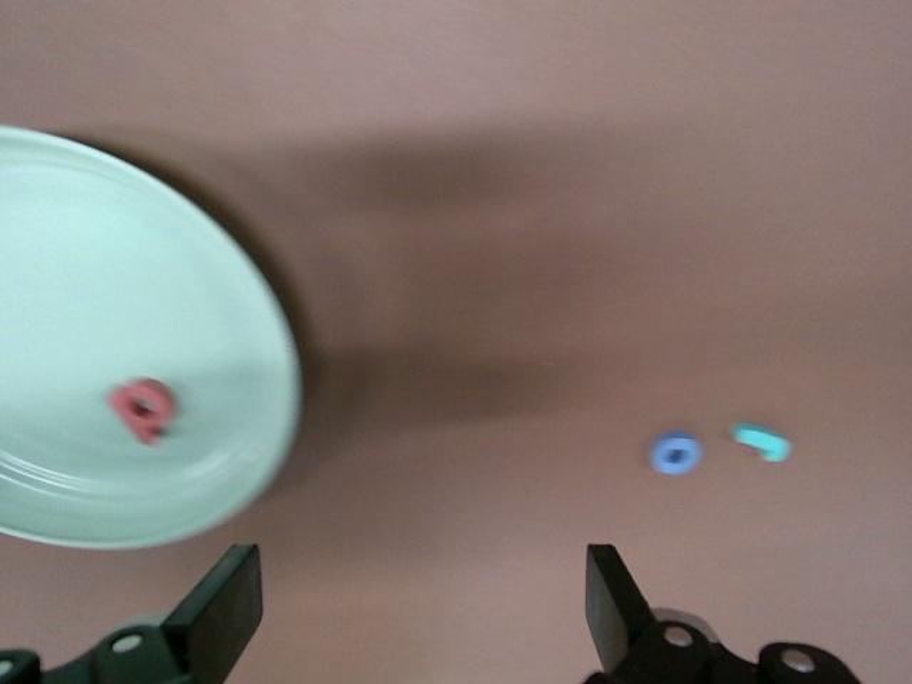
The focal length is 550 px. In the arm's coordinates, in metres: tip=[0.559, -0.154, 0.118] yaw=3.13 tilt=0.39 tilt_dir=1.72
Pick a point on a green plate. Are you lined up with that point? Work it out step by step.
Green plate: pixel (214, 358)
Going straight down, the gripper lands at: (421, 361)
Offset right in the picture: about -0.096 m
Offset up in the picture: about 0.011 m
Picture right, in the arm's axes = (cos(yaw), sin(yaw)) = (cos(3.13), sin(3.13)) = (-1.000, 0.012)
Picture up, in the arm's axes = (-sin(yaw), cos(yaw)) = (-0.012, -1.000)
Move = offset right * picture right + offset up * picture up = -0.096 * (-1.000, 0.012) + 0.011 * (-0.012, -1.000) = (0.096, -0.012) m
New position = tip + move = (0.559, -0.154) + (0.096, -0.012) = (0.655, -0.166) m
Length of the move = sqrt(0.096^2 + (-0.012)^2) = 0.097 m
Lined up (within 0.02 m)? 0.097 >= 0.02, so no
